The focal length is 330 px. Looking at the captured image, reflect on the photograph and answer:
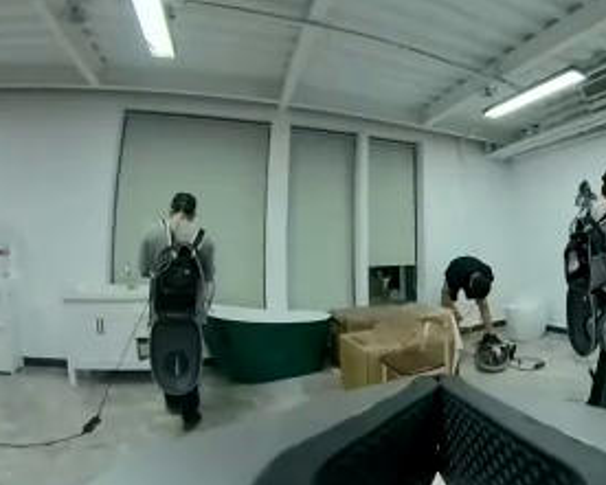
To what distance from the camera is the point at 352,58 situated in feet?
9.183

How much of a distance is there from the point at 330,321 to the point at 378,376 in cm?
103.0

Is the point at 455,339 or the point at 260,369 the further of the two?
the point at 260,369

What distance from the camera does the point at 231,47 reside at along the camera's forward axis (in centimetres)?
284.4

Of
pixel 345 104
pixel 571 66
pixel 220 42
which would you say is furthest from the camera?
pixel 345 104

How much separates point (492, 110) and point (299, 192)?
89.35 inches

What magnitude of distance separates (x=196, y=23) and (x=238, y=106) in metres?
1.197

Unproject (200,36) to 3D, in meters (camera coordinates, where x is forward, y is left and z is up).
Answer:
(2.694, 0.980, 1.707)

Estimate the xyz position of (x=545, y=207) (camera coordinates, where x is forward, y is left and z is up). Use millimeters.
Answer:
(3486, -3081, 424)

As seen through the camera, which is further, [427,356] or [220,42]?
[220,42]

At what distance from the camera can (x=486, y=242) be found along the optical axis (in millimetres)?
4003

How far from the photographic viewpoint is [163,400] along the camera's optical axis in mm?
2715

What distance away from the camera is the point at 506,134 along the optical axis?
376.3 centimetres

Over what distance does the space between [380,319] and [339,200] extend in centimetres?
152.3

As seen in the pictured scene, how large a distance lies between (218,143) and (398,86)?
2042 mm

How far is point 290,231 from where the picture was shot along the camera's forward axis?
3.809m

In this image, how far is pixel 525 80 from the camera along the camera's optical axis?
8.273 ft

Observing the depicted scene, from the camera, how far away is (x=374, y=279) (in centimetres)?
397.8

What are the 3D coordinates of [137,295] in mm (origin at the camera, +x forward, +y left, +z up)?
(3071, 1477, -465)

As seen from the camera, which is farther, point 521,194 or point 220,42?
point 521,194

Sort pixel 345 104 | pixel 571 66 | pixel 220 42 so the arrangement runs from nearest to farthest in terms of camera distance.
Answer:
1. pixel 571 66
2. pixel 220 42
3. pixel 345 104

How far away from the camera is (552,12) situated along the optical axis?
159.4 centimetres

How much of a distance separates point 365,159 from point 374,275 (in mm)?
1411
